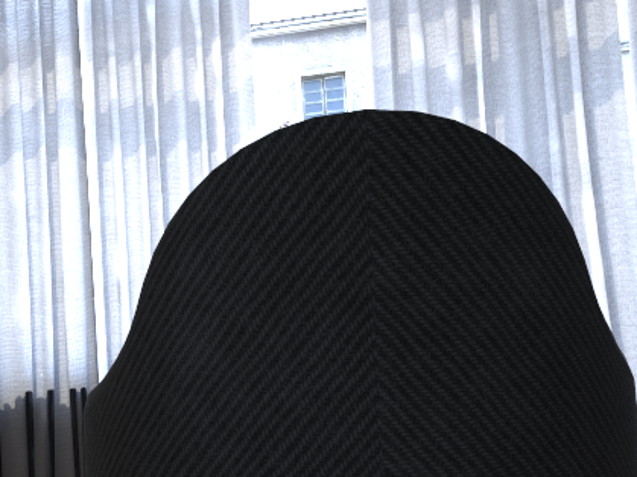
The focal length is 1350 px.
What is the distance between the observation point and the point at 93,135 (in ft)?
16.8

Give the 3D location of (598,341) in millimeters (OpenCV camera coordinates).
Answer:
(287, 107, 1412)

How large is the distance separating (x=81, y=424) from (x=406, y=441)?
390 cm

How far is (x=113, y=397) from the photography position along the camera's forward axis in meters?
1.43

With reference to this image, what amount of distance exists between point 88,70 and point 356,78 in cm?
103

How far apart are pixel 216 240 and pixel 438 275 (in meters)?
0.22

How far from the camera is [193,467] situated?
52.5 inches

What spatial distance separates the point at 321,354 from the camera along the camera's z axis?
1.29m

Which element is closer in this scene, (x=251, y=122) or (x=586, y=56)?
(x=586, y=56)

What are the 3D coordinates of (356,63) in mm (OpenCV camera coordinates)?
(142, -673, 5343)

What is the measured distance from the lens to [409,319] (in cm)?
129

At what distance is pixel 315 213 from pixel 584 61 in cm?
358

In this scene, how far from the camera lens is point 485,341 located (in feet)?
4.32

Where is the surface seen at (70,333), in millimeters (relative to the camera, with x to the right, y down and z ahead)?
(-945, 360, 5085)

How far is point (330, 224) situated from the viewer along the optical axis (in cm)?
129

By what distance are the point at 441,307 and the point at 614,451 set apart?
276 millimetres

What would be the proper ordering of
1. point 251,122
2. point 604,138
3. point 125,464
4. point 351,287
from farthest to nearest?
1. point 251,122
2. point 604,138
3. point 125,464
4. point 351,287

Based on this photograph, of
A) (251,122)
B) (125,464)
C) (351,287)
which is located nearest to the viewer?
(351,287)

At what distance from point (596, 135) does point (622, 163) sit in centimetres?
13

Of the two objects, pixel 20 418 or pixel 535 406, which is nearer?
pixel 535 406

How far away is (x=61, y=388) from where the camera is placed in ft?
16.4

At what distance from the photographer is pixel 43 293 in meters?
5.13

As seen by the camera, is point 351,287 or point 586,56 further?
point 586,56
